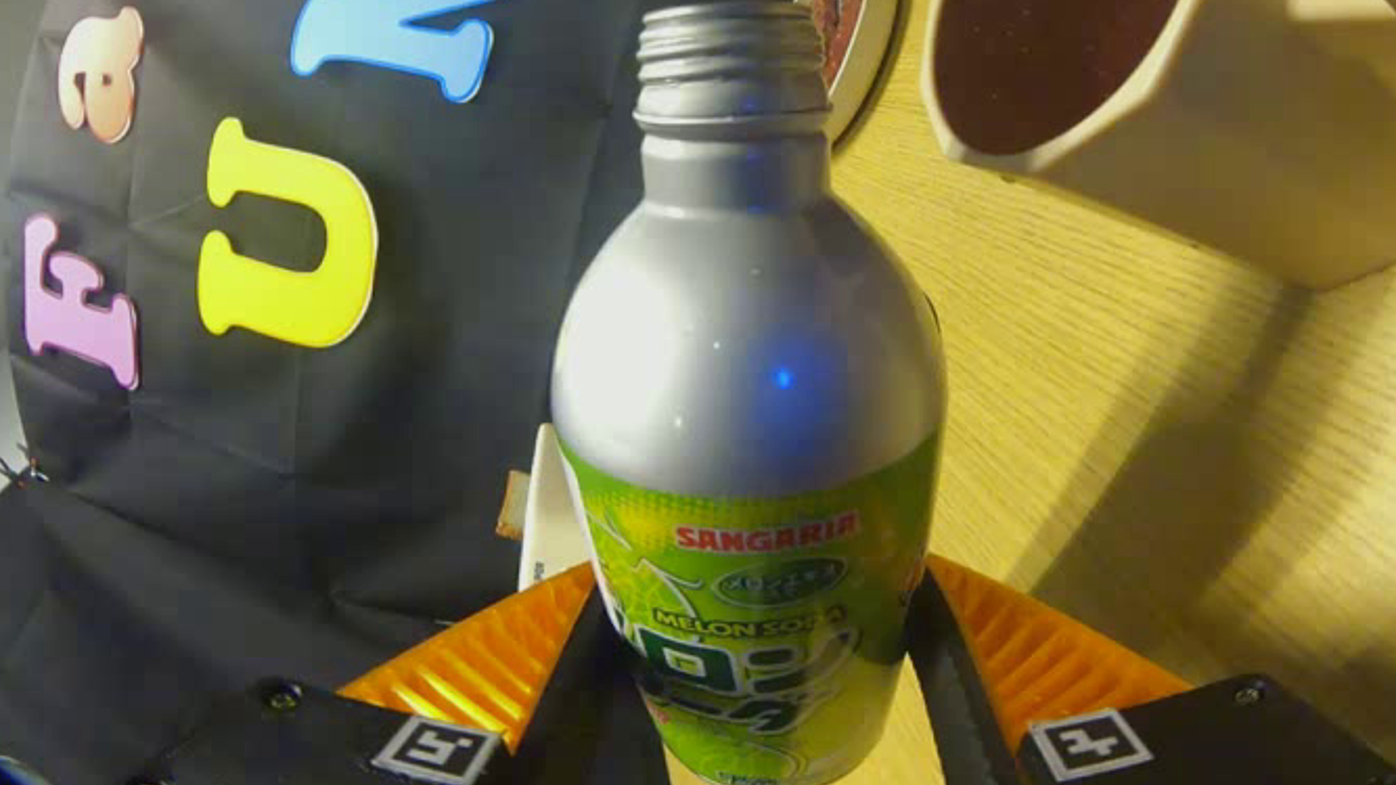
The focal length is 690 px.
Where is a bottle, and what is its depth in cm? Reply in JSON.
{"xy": [752, 342], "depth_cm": 8.5}
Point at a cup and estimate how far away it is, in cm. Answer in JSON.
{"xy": [1068, 76], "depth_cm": 13.5}
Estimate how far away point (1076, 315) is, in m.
0.223
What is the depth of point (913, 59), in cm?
37.6
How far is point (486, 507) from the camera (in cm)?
80.4
